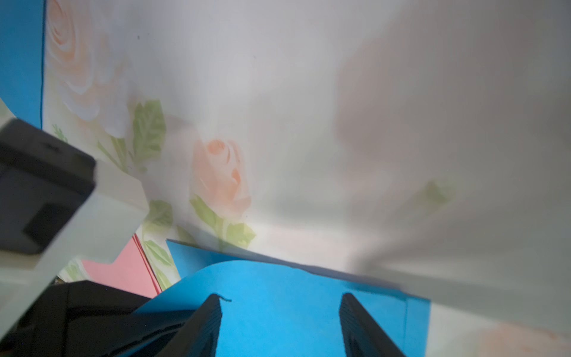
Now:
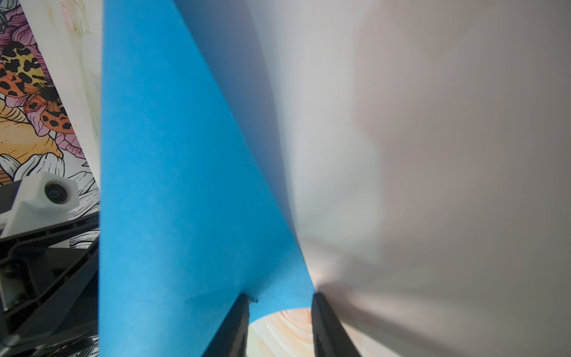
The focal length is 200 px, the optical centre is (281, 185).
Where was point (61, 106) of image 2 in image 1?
out of view
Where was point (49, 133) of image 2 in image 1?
out of view
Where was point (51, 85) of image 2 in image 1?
out of view
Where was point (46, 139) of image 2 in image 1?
out of view
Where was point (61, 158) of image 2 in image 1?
out of view
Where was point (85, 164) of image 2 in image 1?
out of view
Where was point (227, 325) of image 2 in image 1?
on the gripper
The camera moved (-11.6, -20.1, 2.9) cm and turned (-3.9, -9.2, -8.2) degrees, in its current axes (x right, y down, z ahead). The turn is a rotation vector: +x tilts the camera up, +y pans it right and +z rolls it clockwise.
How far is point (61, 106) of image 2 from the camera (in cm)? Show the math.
Match in image 1: out of view, so can't triangulate
Depth by eye ~ 41.7 cm
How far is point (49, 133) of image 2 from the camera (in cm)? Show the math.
Match in image 1: out of view, so can't triangulate
Depth by eye ~ 41.6 cm
